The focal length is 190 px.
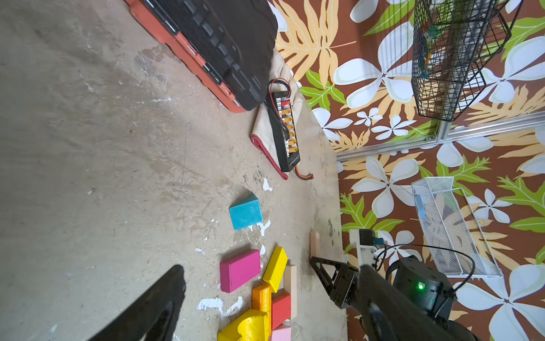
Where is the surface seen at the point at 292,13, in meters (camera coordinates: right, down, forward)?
(0.046, -0.326, 0.433)

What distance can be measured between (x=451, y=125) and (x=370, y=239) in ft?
2.083

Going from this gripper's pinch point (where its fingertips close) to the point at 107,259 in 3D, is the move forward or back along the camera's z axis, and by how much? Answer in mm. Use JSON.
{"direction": "forward", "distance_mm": 45}

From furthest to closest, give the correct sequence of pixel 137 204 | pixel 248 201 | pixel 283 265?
pixel 283 265 → pixel 248 201 → pixel 137 204

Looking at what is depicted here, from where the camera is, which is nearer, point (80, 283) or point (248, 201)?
point (80, 283)

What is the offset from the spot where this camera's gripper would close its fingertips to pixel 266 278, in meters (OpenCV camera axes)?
(-0.008, 0.103, 0.193)

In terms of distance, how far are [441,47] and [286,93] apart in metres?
0.411

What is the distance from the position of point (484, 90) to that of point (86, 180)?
2.945 ft

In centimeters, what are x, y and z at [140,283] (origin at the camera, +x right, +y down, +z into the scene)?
(-10.7, 8.7, 15.5)

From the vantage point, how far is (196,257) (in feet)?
0.656

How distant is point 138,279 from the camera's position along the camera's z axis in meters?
0.154

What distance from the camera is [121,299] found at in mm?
143

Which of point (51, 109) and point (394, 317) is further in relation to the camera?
point (51, 109)

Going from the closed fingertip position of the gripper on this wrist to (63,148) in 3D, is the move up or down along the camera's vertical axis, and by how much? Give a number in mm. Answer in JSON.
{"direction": "up", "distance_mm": 63}

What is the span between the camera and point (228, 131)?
0.885 ft

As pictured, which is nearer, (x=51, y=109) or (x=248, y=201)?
(x=51, y=109)

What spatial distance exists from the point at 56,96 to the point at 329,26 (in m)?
0.502

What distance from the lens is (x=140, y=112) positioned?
6.81 inches

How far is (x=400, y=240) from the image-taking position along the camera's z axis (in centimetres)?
70.4

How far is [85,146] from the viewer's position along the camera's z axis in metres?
0.138

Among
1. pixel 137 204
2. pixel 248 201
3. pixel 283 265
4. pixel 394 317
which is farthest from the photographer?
pixel 283 265

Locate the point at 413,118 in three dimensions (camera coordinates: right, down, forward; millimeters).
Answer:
(511, -169, 692)

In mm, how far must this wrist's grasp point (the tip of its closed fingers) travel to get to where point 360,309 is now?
47

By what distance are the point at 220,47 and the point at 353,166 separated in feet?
2.769

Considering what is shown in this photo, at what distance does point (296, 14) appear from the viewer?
0.433m

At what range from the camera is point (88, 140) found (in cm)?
13.9

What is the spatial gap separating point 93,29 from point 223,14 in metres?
0.114
